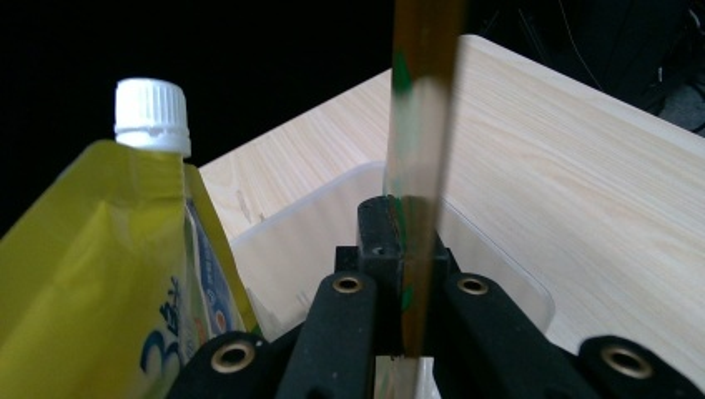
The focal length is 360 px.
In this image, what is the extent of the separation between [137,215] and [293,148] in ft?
0.978

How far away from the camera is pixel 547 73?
0.383m

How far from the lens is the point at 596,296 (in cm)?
23.3

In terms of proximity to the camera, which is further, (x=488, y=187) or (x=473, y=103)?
(x=473, y=103)

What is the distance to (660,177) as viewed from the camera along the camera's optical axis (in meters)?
0.279

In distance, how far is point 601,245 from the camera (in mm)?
254

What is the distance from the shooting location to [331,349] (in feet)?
0.186

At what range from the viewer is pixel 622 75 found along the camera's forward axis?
108.9 centimetres

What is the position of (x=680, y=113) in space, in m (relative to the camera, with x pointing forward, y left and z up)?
(1.155, -1.056, 0.276)

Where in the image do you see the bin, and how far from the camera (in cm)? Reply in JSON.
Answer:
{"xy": [333, 206], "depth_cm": 22.3}

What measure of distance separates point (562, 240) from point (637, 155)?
110mm

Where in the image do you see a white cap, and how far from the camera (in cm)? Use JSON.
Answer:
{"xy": [152, 113], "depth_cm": 10.5}

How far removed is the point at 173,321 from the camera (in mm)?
101

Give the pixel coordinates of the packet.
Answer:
[419,125]

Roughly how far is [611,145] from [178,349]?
1.159 ft

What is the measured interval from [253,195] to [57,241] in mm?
286

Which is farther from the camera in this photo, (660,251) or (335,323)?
(660,251)

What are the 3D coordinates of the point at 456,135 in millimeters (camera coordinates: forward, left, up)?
(352, -101, 62)

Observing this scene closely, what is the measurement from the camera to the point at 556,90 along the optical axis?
363 mm

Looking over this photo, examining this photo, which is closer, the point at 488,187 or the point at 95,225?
the point at 95,225
